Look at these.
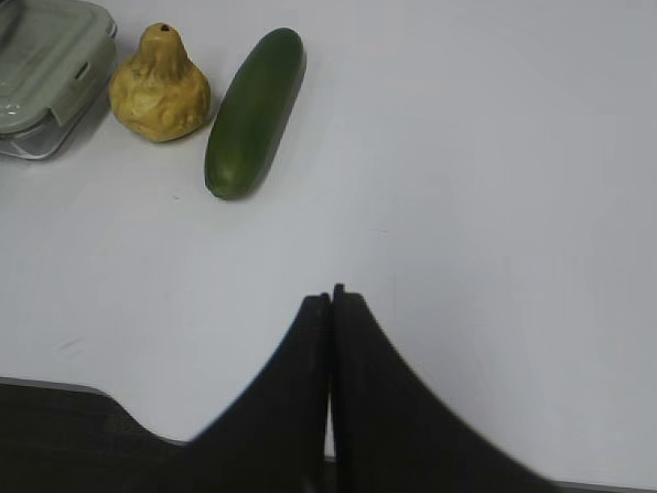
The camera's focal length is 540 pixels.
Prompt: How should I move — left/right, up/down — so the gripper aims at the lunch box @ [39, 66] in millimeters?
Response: 209 mm to the left and 8 mm up.

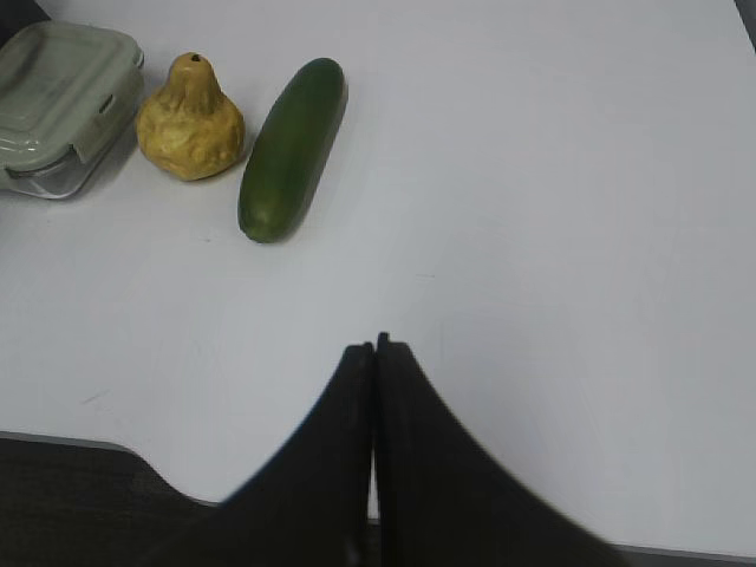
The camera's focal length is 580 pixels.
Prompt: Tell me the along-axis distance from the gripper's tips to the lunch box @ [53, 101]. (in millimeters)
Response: Around 316 mm.

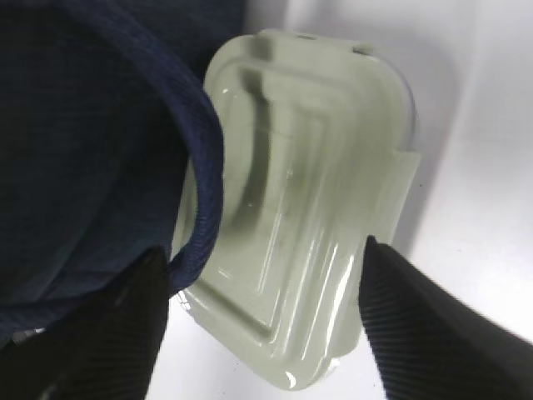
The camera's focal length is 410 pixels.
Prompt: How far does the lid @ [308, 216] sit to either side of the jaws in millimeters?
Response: 19 mm to the right.

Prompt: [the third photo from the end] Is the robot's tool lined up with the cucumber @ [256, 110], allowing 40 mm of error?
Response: No.

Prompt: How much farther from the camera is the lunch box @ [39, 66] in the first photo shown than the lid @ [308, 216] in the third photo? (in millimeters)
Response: 235 mm.

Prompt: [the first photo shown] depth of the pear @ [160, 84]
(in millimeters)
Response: Around 398 mm.

